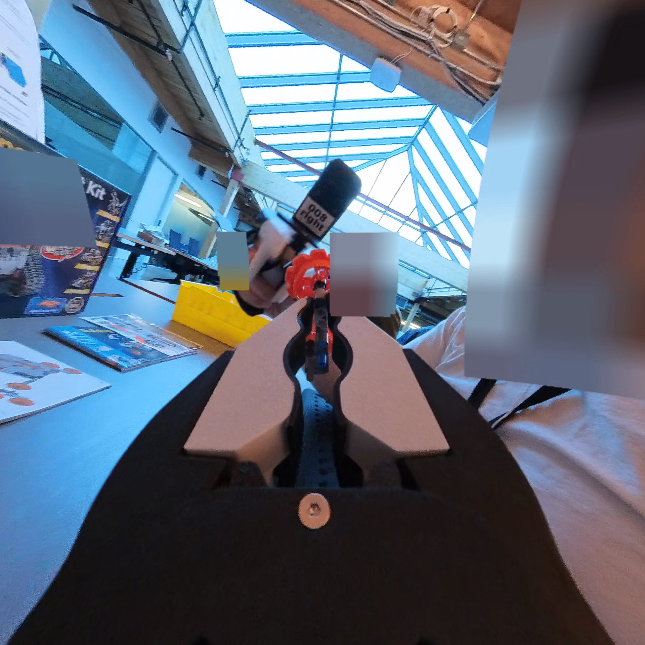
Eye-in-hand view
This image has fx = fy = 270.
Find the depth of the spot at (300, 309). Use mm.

About 120 millimeters

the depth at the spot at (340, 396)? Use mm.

About 78 millimeters

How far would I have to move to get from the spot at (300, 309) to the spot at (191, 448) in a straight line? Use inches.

About 2.7 inches

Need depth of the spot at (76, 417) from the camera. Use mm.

About 250 millimeters

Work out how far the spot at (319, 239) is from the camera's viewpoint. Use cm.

About 33.5 centimeters

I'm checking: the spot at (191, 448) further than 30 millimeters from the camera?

Yes

